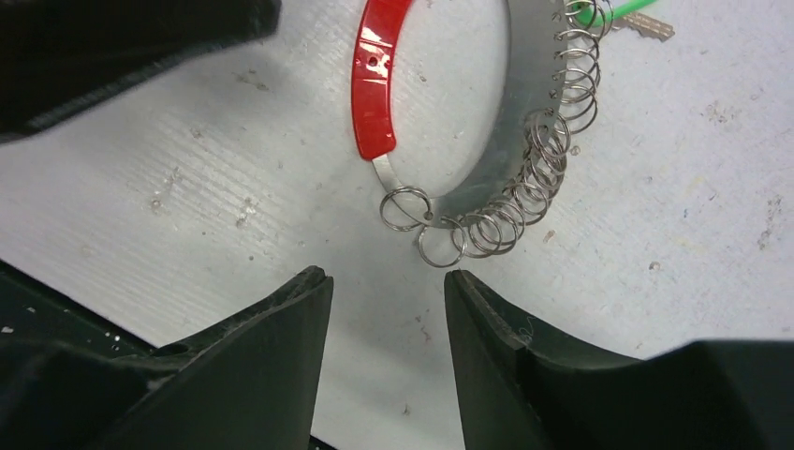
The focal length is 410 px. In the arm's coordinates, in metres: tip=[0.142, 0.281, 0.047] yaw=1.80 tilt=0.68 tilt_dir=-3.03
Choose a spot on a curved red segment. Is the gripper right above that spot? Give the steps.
Curved red segment: at (378, 35)
Where the gripper would land: (377, 244)
Offset right in the image ≈ 0.001 m
Offset up in the image ≈ 0.092 m
Image right, in the arm's axes = (cos(yaw), sin(yaw)) = (cos(1.80), sin(1.80)) = (-0.227, 0.974)
Image up, in the arm's axes = (-sin(yaw), cos(yaw)) = (-0.974, -0.227)
Move = offset right × image right + offset up × image up = 0.001 × (-0.227, 0.974) + 0.092 × (-0.974, -0.227) = (-0.090, -0.020) m
Target = tip + move = (0.142, 0.281) + (-0.090, -0.020) = (0.052, 0.261) m
Length of the move = √((-0.090)² + (-0.020)²) = 0.092 m
Lined up (within 0.02 m)? 0.092 ≥ 0.02, so no
